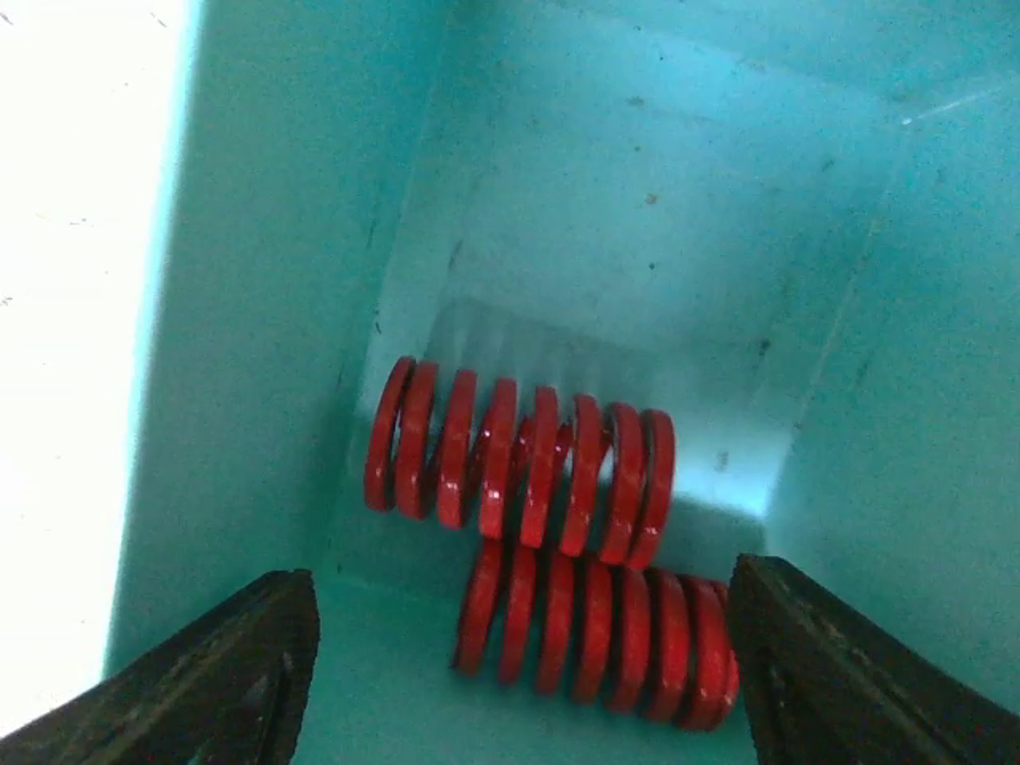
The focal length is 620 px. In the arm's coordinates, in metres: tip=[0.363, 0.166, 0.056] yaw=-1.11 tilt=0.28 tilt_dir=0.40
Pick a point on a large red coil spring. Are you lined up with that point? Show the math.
Large red coil spring: at (512, 458)
Spot straight below the gripper: (511, 539)
Gap right in the image ≈ 0.000 m
Gap up in the image ≈ 0.017 m
Image right, in the arm's axes = (cos(yaw), sin(yaw)) = (cos(-1.11), sin(-1.11)) = (0.445, -0.896)
Image up, in the arm's axes = (-sin(yaw), cos(yaw)) = (0.896, 0.445)
Move = gap right × image right + gap up × image up = 0.000 × (0.445, -0.896) + 0.017 × (0.896, 0.445) = (0.015, 0.008) m
New position = tip + move = (0.363, 0.166) + (0.015, 0.008) = (0.378, 0.174) m
Length of the move = √(0.015² + 0.008²) = 0.017 m
Lined up (within 0.02 m)? 0.017 < 0.02, so yes
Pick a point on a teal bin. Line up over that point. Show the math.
Teal bin: at (730, 215)
Spot straight below the gripper: (511, 539)
Gap right in the image ≈ 0.045 m
Gap up in the image ≈ 0.058 m
Image right, in the arm's axes = (cos(yaw), sin(yaw)) = (cos(-1.11), sin(-1.11)) = (0.445, -0.896)
Image up, in the arm's axes = (-sin(yaw), cos(yaw)) = (0.896, 0.445)
Move = gap right × image right + gap up × image up = 0.045 × (0.445, -0.896) + 0.058 × (0.896, 0.445) = (0.072, -0.015) m
New position = tip + move = (0.363, 0.166) + (0.072, -0.015) = (0.435, 0.151) m
Length of the move = √(0.072² + (-0.015)²) = 0.074 m
Lined up before the move (within 0.02 m)? 0.074 ≥ 0.02, so no
